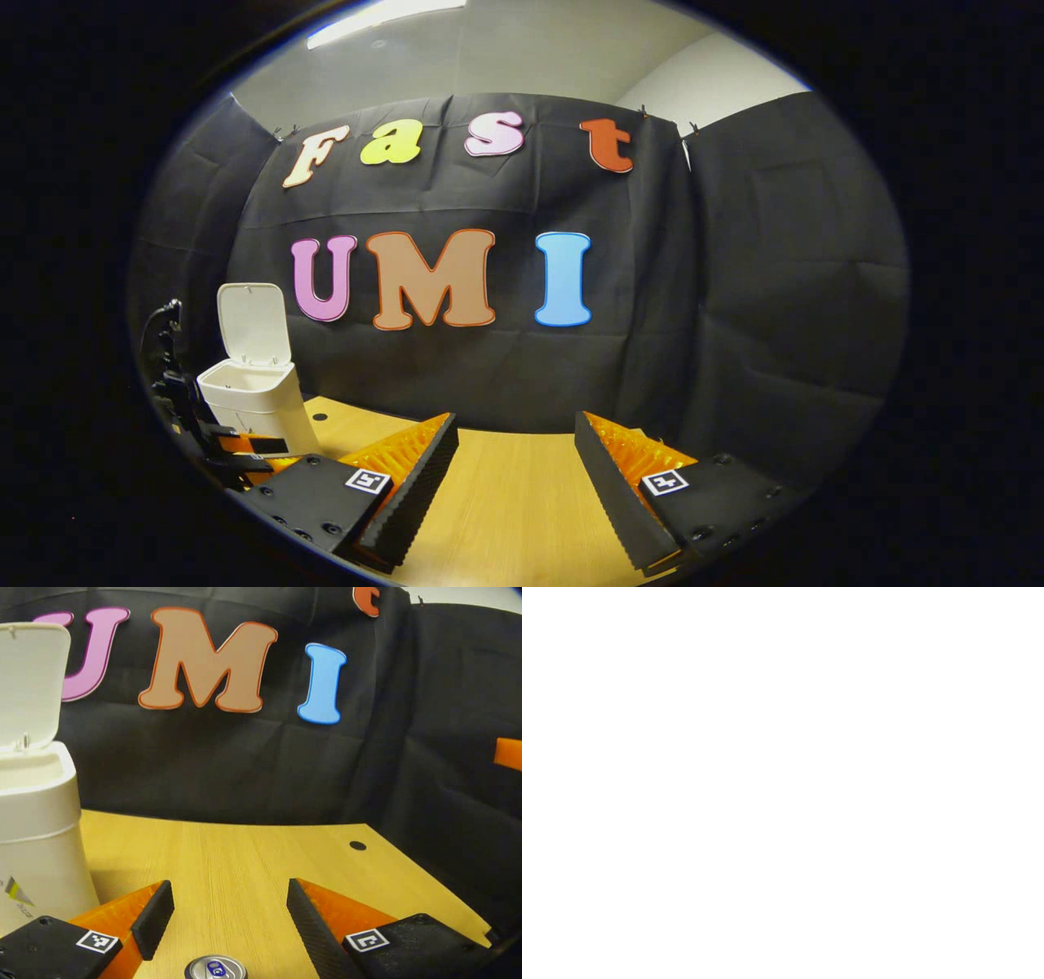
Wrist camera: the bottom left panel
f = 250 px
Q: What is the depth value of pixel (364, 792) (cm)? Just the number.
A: 75.8
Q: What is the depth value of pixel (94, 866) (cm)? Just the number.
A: 35.8
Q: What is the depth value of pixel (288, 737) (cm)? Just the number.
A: 68.0
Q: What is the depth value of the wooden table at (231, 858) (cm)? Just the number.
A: 50.4
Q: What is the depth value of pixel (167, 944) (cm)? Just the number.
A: 25.6
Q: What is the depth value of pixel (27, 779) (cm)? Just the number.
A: 21.8
